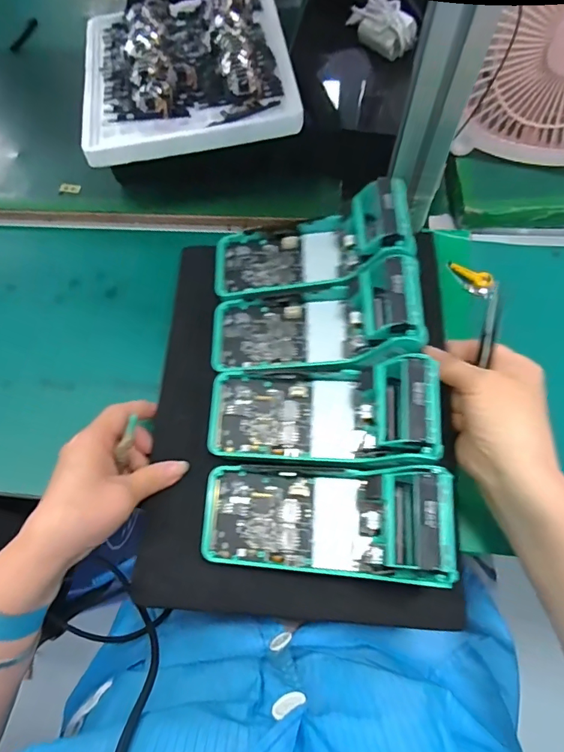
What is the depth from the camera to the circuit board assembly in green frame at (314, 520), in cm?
33.5
